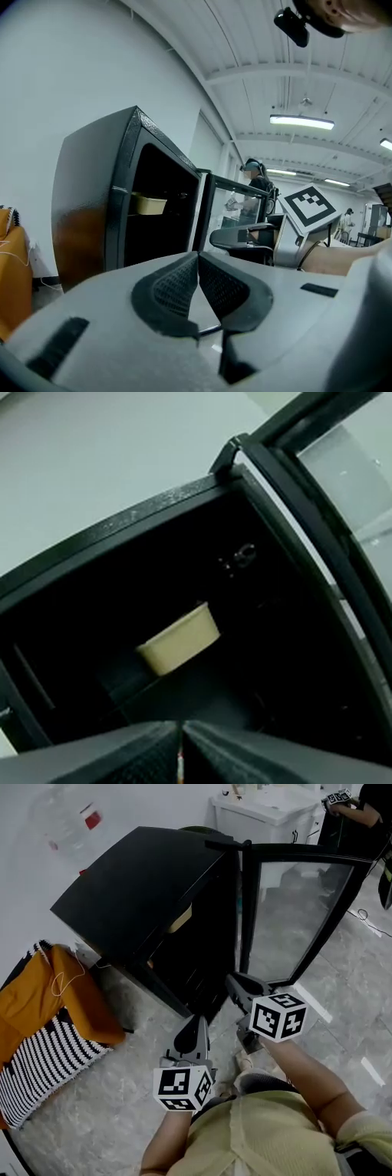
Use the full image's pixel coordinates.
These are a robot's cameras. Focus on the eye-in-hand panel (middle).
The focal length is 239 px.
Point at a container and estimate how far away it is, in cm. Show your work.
Pixel: (181, 641)
Edge pixels: (147, 664), (213, 620)
Apparent span = √((213 - 147)² + (664 - 620)²) = 79 px
Actual span ≈ 9.8 cm
Depth = focal length · actual span / apparent span = 239 · 9.8 / 79 = 29.6 cm
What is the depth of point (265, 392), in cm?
134.4
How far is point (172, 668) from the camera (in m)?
0.282
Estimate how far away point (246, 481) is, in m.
0.270
